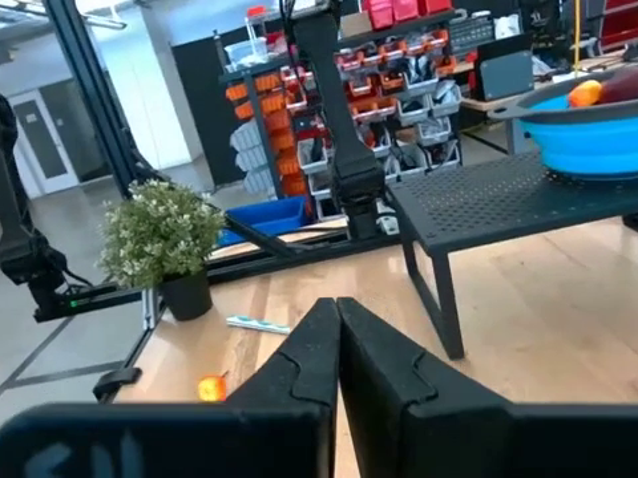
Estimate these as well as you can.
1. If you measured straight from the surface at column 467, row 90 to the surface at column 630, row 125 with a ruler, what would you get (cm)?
Around 213.8 centimetres, point to point.
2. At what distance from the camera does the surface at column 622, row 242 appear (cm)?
Roughly 58.6 centimetres from the viewpoint.
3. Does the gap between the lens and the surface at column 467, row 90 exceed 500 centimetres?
No.
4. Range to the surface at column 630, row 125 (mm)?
I'd say 388 millimetres.
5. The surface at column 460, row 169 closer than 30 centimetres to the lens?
No.
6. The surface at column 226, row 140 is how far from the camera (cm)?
About 419.2 centimetres from the camera.
